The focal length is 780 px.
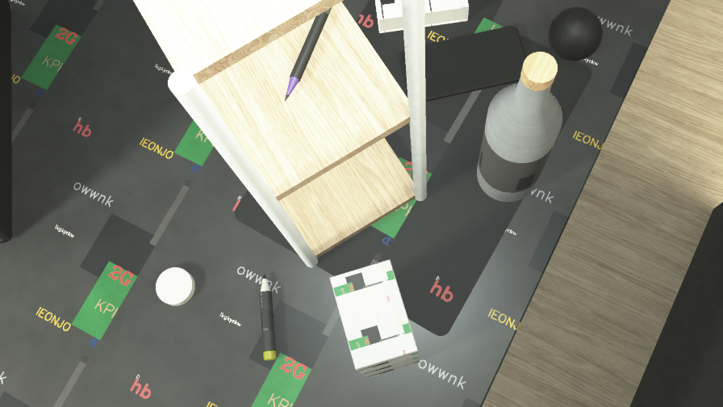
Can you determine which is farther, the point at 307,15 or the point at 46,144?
the point at 46,144

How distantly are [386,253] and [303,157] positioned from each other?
28.0cm

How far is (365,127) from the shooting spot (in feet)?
2.34

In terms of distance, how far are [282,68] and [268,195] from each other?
139 millimetres

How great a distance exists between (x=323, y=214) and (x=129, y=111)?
1.007ft

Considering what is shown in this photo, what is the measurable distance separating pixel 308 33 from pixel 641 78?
3.756ft

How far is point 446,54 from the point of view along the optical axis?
101.4cm

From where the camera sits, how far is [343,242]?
3.167ft

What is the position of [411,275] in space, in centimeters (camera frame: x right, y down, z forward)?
(6.1, 8.8, 94.7)

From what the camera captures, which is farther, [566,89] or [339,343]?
[566,89]

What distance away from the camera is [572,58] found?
38.28 inches

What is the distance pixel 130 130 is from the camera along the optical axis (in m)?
1.03

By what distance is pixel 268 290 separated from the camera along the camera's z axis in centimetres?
94.6

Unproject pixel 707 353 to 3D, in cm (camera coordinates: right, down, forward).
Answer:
(52.4, 22.7, 117.5)

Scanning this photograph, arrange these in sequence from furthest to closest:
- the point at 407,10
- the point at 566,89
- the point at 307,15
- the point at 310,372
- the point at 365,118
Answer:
the point at 566,89 > the point at 310,372 > the point at 365,118 > the point at 407,10 > the point at 307,15

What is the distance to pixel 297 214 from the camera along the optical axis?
0.97m

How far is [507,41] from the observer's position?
1012 millimetres
